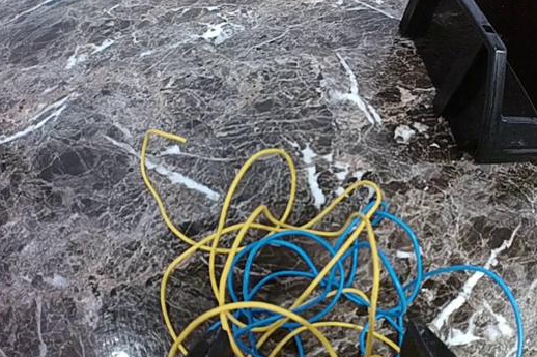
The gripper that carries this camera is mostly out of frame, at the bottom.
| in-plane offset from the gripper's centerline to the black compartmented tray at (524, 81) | 19 cm to the right / 4 cm up |
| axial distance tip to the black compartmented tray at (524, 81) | 22 cm |
